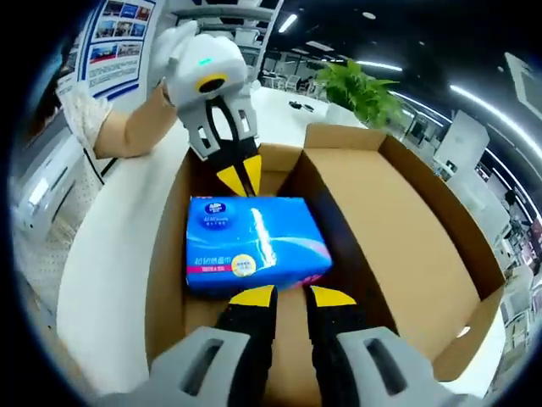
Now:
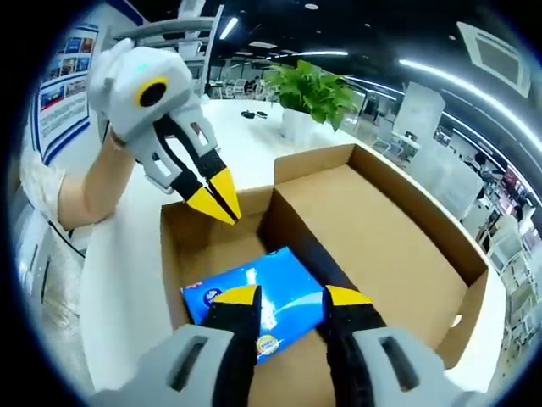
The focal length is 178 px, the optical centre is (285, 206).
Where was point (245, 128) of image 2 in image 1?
[289, 116]
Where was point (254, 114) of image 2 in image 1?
[301, 106]
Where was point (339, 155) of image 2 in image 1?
[371, 139]
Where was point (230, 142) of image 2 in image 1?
[271, 124]
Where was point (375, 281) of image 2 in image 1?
[384, 248]
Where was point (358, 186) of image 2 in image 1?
[384, 169]
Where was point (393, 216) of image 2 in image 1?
[414, 201]
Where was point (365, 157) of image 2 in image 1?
[395, 146]
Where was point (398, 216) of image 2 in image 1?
[419, 203]
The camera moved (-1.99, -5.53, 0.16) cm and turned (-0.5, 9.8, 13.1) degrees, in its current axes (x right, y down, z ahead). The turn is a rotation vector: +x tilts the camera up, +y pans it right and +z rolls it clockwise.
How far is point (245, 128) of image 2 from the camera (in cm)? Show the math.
In image 1: (289, 116)
Lens distortion: too large to triangulate
Depth: about 71.0 cm
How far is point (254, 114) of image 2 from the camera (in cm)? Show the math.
In image 1: (301, 106)
Lens distortion: too large to triangulate
Depth: about 89.4 cm
